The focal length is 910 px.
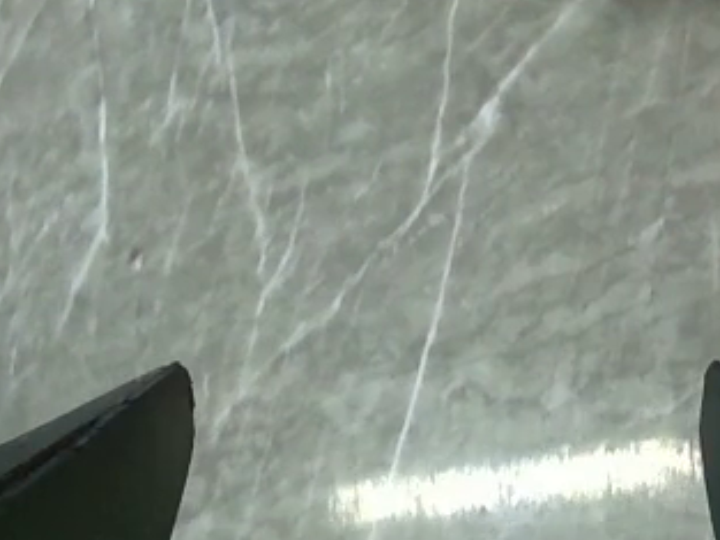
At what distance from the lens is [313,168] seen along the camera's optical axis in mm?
482

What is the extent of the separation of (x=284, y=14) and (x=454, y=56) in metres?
0.126

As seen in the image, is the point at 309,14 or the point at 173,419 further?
the point at 309,14

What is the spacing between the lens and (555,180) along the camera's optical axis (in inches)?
15.56

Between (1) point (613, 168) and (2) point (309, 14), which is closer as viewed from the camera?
(1) point (613, 168)

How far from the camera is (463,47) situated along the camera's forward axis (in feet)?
1.459

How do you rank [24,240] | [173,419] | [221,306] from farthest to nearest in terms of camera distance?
[24,240] → [221,306] → [173,419]

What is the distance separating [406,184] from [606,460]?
0.168 m

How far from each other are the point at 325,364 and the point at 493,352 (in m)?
0.092

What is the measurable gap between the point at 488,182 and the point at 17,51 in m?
0.419

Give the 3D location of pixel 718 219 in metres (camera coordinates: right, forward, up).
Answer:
(0.143, 0.347, 0.020)

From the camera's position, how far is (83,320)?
558 mm

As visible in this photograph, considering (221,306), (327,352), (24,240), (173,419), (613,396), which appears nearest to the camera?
(173,419)

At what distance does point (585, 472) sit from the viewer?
0.353 m

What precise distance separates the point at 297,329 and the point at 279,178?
3.45 inches

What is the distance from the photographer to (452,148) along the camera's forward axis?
433mm

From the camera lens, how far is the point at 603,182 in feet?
1.249

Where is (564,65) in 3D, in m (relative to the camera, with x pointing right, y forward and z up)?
(0.094, 0.408, 0.094)

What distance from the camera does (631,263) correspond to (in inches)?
14.33

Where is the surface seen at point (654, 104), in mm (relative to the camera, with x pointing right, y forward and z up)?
(126, 376, 71)

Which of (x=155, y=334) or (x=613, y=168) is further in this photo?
(x=155, y=334)

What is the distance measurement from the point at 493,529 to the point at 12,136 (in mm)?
455

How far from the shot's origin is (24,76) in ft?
2.192
